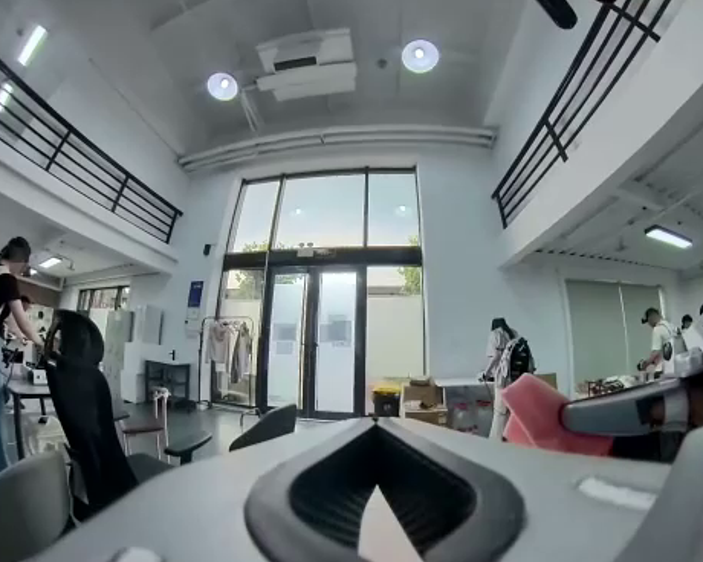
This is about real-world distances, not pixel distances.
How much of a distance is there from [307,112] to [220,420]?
5.387 metres

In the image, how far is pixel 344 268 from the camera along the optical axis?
3.573 meters

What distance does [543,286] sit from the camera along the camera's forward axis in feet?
9.163

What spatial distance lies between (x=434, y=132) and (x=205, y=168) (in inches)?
177.44

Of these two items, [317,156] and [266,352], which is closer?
[266,352]

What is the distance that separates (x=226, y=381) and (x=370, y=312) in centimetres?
255.6

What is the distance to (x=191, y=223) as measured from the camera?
12.914 ft

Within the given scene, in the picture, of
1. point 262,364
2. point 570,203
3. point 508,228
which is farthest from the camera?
point 262,364

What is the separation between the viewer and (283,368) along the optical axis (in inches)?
127.50

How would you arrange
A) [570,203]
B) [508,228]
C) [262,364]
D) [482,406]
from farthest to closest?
[262,364] → [508,228] → [482,406] → [570,203]

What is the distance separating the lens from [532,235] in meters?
2.235

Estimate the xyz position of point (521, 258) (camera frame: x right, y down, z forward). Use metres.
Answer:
(2.535, -0.386, 2.958)

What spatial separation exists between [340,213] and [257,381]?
2.986 metres

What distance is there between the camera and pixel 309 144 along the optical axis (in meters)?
3.798

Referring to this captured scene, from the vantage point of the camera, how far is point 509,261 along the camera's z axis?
281.3 cm

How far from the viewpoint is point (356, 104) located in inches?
151.84

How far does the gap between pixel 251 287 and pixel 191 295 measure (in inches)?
40.79

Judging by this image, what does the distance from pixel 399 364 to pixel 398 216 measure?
2338mm

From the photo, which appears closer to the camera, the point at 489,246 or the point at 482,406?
the point at 482,406

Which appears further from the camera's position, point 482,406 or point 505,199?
point 505,199

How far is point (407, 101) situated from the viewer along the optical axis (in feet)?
12.072

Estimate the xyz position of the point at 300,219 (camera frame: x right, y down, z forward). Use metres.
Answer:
(-0.889, -1.078, 3.973)

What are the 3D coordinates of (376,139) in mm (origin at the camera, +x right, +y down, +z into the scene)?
(391, -2416, 3653)
